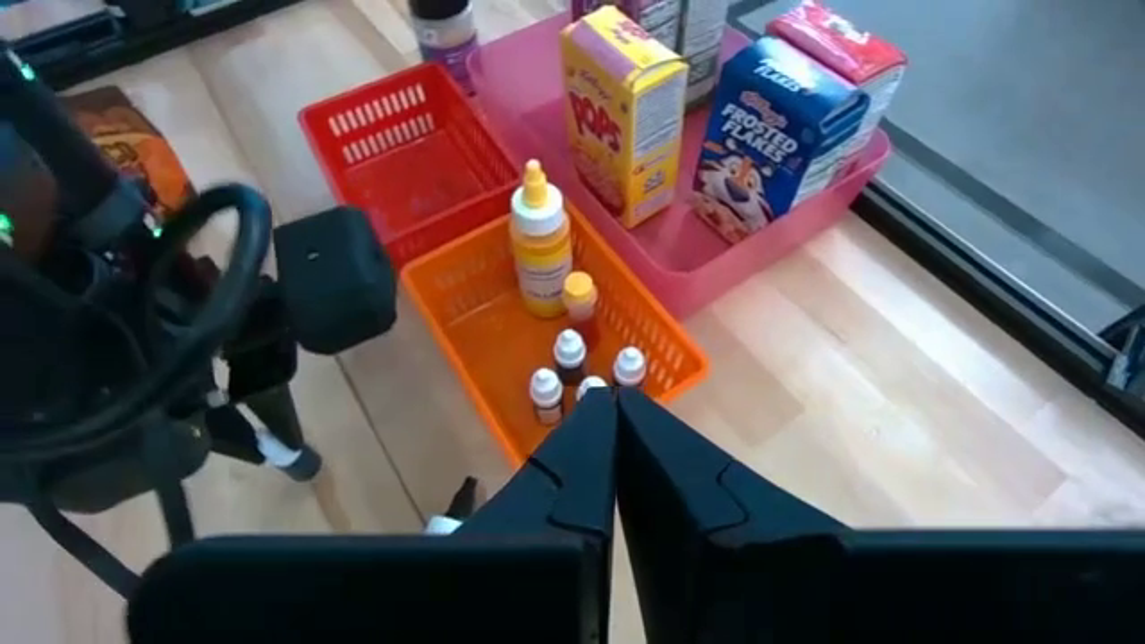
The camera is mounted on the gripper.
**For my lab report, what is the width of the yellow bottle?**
33 mm

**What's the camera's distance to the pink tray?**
365 mm

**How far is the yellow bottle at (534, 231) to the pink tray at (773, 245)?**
157 mm

